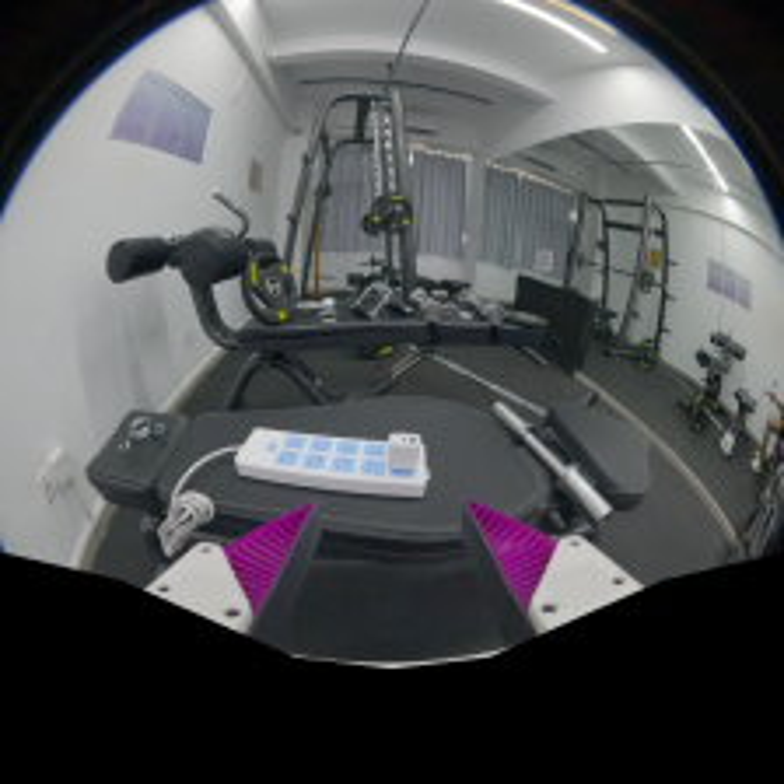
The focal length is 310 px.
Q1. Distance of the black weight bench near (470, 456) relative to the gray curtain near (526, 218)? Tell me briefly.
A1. Roughly 523.6 cm.

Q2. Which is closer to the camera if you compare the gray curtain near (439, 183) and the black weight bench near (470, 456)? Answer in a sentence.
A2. The closer one is the black weight bench.

